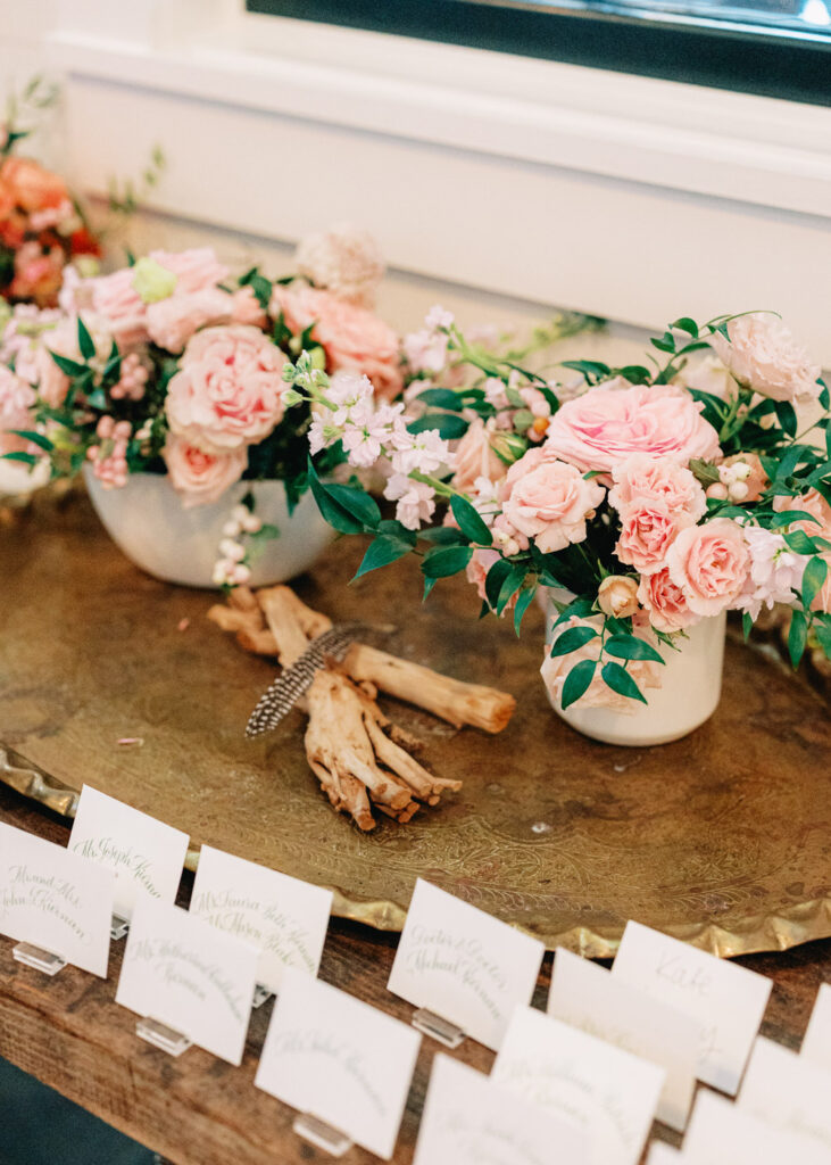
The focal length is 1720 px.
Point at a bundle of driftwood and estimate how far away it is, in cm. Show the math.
Pixel: (355, 710)
Opposite edges: (230, 595), (457, 788)
Size in the image = sqrt((457 - 230)**2 + (788 - 595)**2) = 298 px
Physical size ~ 19.7 cm
Depth = focal length * physical size / size in the image = 1720 * 19.7 / 298 = 113.7 cm
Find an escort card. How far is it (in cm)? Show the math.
Pixel: (630, 1026)
Opposite edges: (555, 959), (692, 1082)
Size in the image = sqrt((692 - 555)**2 + (1082 - 959)**2) = 184 px
Physical size ~ 9.5 cm
Depth = focal length * physical size / size in the image = 1720 * 9.5 / 184 = 88.8 cm
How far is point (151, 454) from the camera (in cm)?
121.0
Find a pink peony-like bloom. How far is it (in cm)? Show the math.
Pixel: (631, 427)
Opposite edges: (549, 431), (711, 424)
Size in the image = sqrt((711 - 549)**2 + (431 - 424)**2) = 162 px
Physical size ~ 9.5 cm
Depth = focal length * physical size / size in the image = 1720 * 9.5 / 162 = 100.9 cm
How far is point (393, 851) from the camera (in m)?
1.047
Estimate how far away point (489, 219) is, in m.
1.324
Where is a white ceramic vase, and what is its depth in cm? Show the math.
Pixel: (200, 529)
Opposite edges: (98, 515), (329, 543)
Size in the image = sqrt((329 - 98)**2 + (543 - 515)**2) = 233 px
Physical size ~ 17.3 cm
Depth = focal length * physical size / size in the image = 1720 * 17.3 / 233 = 127.7 cm
